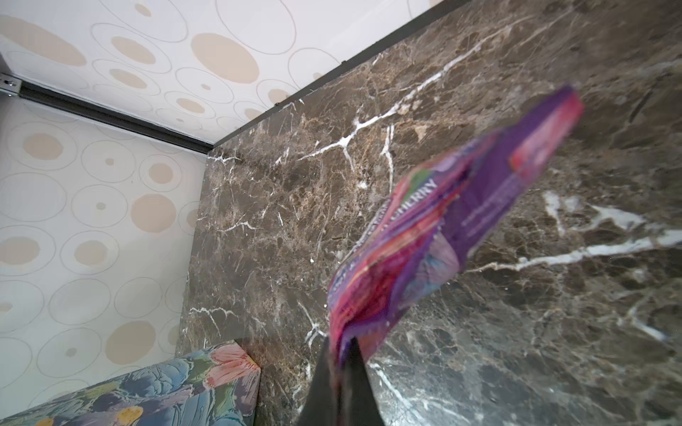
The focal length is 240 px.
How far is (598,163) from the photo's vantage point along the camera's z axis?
0.468 ft

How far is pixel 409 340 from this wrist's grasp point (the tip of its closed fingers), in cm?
13.9

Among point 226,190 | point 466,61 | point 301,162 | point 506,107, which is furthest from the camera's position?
point 226,190

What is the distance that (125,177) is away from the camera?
0.66 meters

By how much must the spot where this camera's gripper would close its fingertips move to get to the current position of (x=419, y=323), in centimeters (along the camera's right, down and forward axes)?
(6.8, 3.9, 10.9)

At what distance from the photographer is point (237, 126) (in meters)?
0.63

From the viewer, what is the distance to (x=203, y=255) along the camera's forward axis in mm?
626

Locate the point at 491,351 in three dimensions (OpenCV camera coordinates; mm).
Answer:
(104, 91, 165)

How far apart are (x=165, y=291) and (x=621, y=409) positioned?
0.90m

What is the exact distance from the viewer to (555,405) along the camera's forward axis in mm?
140

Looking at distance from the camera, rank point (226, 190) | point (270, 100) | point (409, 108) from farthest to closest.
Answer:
point (226, 190), point (270, 100), point (409, 108)

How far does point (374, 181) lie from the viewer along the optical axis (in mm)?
261

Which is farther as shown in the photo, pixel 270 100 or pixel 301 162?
pixel 270 100

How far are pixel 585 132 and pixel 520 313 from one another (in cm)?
11.5

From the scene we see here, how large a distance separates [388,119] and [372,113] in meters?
0.03

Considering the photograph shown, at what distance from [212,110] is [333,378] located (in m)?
0.64

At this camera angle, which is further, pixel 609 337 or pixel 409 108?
pixel 409 108

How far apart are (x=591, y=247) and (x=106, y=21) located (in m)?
0.60

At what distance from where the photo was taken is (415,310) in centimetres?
20.7

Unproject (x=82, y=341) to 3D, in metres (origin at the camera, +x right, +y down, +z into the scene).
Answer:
(-0.643, 0.304, 0.592)

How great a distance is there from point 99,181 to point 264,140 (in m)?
0.50

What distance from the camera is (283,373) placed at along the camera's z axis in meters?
0.32

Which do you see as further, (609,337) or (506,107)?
(506,107)

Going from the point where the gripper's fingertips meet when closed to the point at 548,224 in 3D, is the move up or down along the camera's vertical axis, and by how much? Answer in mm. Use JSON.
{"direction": "up", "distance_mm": 42}

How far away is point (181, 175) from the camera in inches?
29.39

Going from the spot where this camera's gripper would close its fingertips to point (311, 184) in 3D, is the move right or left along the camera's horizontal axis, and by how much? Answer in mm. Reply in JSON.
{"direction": "left", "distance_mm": 41}

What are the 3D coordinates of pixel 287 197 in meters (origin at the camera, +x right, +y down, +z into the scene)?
(-0.084, -0.019, 0.379)
